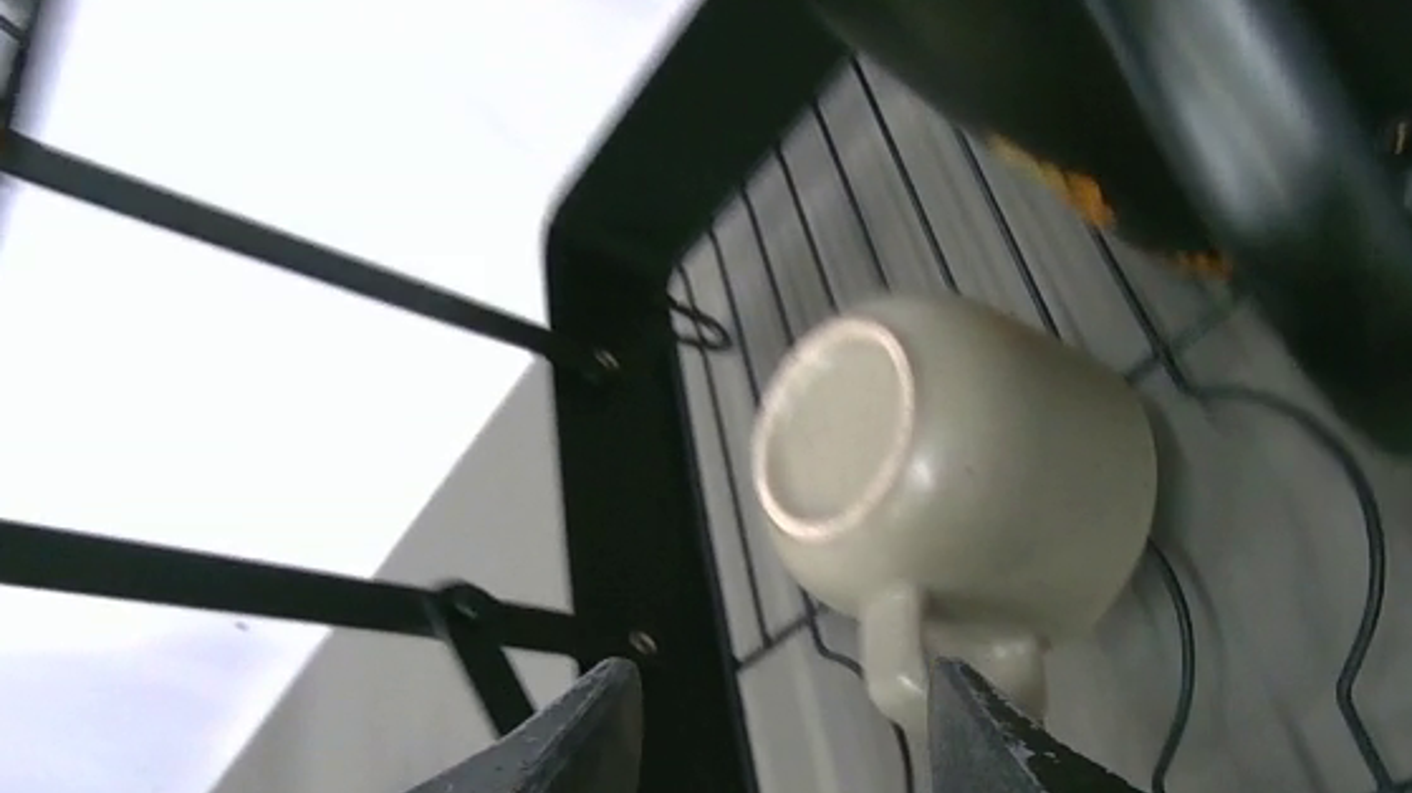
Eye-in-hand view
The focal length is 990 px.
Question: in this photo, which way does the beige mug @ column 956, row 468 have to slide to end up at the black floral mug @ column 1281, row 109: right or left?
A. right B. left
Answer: A.

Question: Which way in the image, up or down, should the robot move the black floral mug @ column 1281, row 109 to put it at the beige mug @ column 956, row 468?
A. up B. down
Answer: B.

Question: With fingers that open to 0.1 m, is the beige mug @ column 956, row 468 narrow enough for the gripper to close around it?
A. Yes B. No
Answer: A.

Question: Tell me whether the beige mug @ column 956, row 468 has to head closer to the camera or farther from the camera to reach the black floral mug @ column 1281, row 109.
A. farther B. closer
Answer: B.

